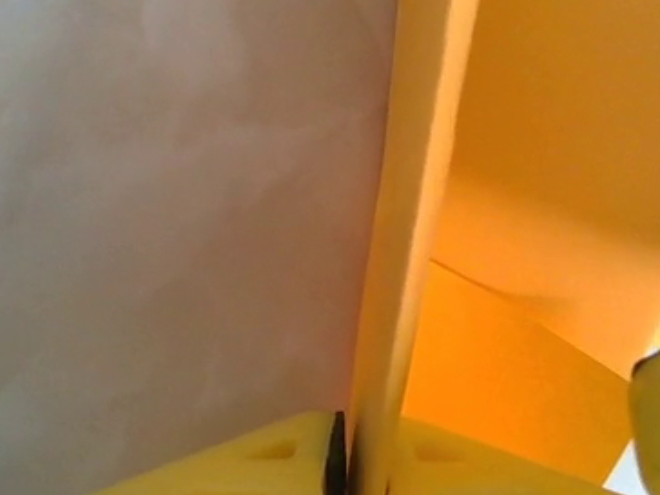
**Measure the paper @ 655,20 to the surface at 100,314, straight line. Round it. Don't use digits.**
four inches

**I'd like the distance from the camera to the paper @ 655,20. Round it. Don't use digits.**
four inches

**whats closer to the camera the surface at 122,55 or the surface at 653,220**
the surface at 122,55

